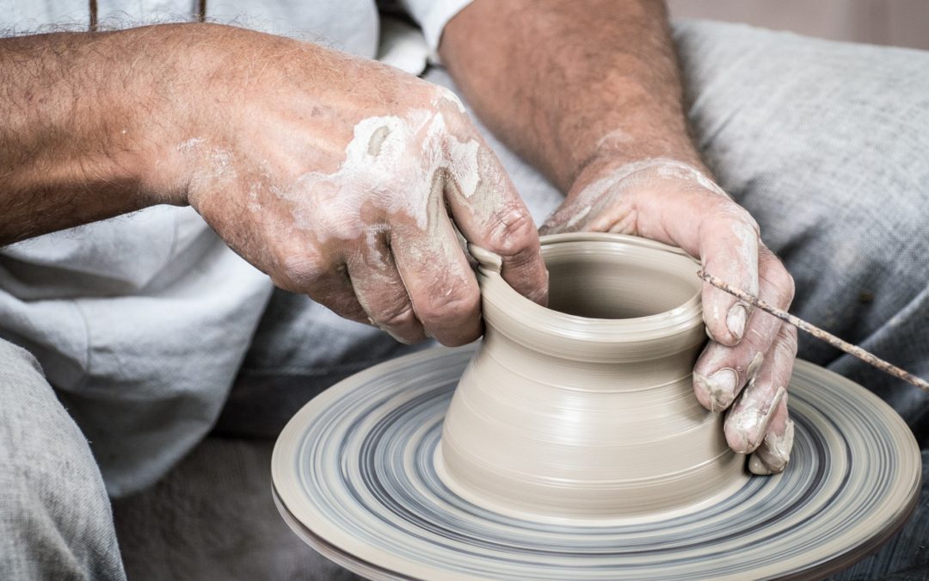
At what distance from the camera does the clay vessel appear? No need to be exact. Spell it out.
seventy-one centimetres
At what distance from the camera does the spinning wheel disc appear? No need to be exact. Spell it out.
seventy centimetres
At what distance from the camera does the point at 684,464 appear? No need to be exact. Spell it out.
seventy-two centimetres
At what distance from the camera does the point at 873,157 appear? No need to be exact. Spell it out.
ninety-three centimetres
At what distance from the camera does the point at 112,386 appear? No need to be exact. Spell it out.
ninety-three centimetres
